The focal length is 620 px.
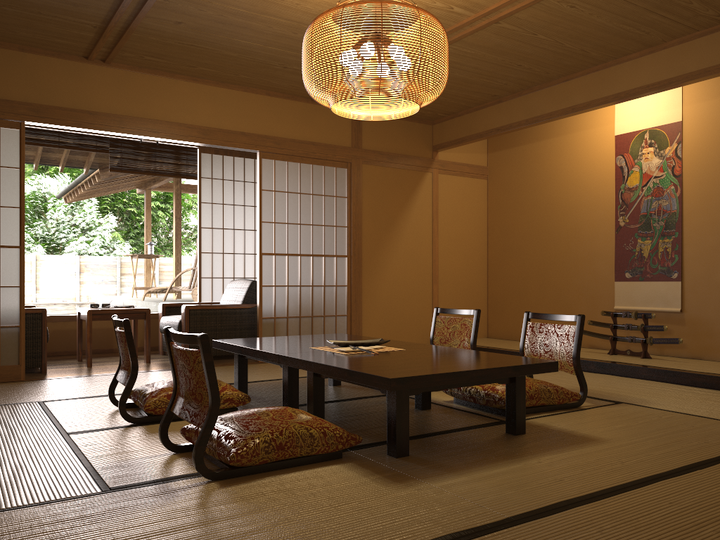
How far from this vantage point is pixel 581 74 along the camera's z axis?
17.1 feet

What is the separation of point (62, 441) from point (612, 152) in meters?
5.21

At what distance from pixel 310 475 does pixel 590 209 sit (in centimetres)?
469

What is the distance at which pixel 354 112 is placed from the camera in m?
3.72

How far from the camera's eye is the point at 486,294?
7.26 meters

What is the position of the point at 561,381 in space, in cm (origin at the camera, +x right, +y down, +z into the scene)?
(150, 73, 463)

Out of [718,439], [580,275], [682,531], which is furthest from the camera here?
[580,275]

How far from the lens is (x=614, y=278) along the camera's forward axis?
5.86 m

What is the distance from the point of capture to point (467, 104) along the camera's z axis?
6.17 metres

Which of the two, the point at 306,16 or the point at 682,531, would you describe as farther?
the point at 306,16

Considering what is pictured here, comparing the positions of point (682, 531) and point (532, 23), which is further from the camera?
point (532, 23)

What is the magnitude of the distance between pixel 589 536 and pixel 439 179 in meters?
5.41

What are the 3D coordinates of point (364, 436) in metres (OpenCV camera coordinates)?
(0.02, 0.73, 2.95)

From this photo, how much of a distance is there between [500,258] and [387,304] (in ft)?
5.02

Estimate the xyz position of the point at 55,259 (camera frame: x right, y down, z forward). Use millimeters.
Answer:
(-5772, -429, 11805)

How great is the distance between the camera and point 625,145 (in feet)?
18.9

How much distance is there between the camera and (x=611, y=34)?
4.44 meters

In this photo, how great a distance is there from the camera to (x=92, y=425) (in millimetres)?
3191

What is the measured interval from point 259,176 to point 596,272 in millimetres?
3348

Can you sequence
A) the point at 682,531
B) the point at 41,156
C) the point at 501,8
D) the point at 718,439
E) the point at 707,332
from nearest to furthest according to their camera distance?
the point at 682,531 → the point at 718,439 → the point at 501,8 → the point at 707,332 → the point at 41,156

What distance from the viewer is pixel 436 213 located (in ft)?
22.4

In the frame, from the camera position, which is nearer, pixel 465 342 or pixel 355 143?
pixel 465 342

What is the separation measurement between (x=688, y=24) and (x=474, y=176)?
3083 mm
